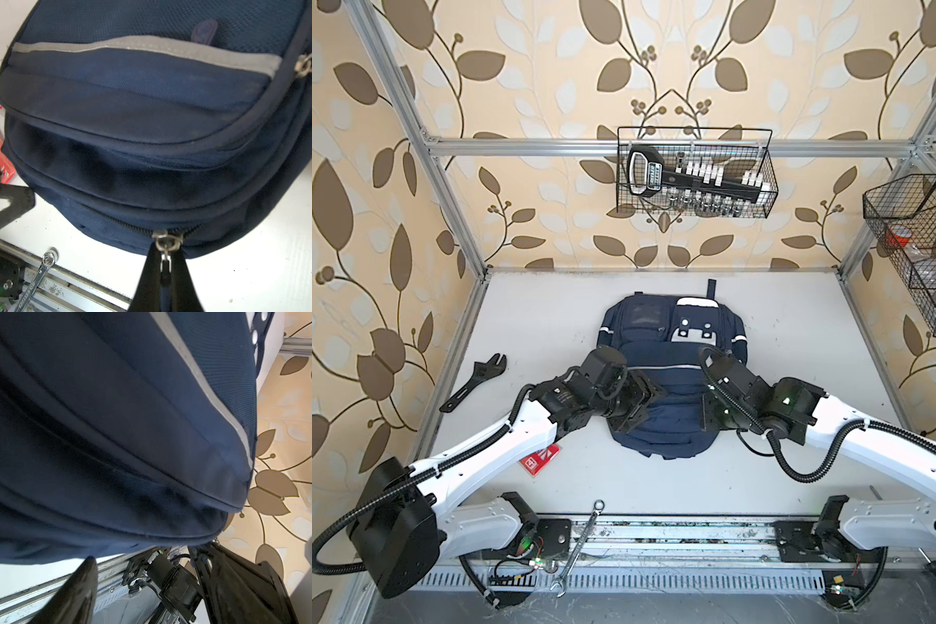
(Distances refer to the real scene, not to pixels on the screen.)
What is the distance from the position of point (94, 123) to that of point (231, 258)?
223mm

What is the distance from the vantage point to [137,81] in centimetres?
8.6

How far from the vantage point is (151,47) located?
8.4 centimetres

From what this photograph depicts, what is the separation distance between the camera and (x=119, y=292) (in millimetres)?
267

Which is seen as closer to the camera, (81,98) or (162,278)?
(162,278)

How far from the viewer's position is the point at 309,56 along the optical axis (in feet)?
0.234

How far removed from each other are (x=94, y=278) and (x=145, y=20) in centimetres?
32.2

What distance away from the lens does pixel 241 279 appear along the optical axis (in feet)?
0.692

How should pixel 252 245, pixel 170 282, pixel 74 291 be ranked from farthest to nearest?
pixel 74 291, pixel 252 245, pixel 170 282

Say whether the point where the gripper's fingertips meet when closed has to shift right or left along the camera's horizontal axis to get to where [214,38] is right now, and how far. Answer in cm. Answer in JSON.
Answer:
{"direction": "right", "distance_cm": 2.2}

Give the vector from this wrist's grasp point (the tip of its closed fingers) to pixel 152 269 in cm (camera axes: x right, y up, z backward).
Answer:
(-0.6, 0.4, 2.2)

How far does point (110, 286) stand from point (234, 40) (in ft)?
1.053

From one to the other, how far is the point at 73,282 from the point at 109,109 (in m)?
0.315

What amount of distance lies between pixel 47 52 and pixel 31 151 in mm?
71

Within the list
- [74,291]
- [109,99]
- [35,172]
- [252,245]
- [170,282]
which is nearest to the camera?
[170,282]

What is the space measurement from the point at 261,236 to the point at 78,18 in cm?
26.8

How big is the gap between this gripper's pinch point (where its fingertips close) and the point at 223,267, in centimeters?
16.8

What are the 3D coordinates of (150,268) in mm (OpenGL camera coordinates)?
(-2, -44, -74)

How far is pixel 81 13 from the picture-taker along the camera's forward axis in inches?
4.92

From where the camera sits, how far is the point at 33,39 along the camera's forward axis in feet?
0.490

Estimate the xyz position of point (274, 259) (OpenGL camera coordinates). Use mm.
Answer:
(139, -113, -199)

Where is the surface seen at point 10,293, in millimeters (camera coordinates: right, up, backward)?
(-250, -221, -322)

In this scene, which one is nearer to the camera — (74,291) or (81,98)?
(81,98)

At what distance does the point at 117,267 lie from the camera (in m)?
0.267

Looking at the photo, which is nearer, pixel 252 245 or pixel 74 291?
pixel 252 245

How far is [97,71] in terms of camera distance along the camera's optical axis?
3.96 inches

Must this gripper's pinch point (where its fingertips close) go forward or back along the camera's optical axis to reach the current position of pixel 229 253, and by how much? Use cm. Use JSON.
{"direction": "forward", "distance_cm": 12.0}
